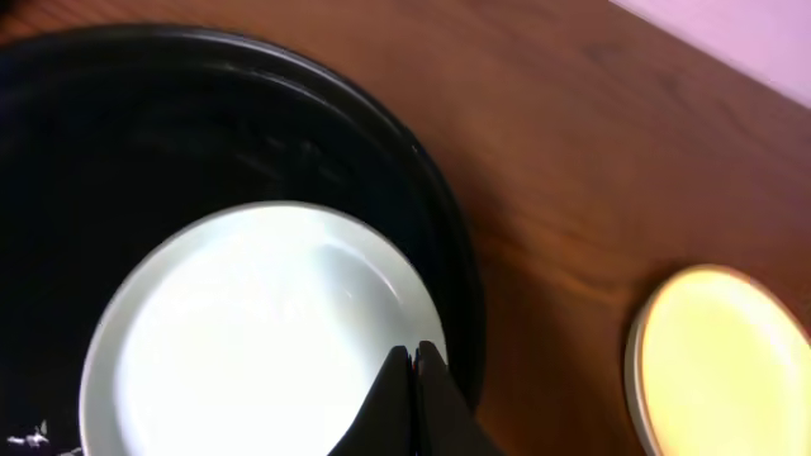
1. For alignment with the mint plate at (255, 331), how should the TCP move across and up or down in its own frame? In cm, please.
Left: 8.6 centimetres / down: 8.4 centimetres.
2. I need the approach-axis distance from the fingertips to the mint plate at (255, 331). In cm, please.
12.0 centimetres.
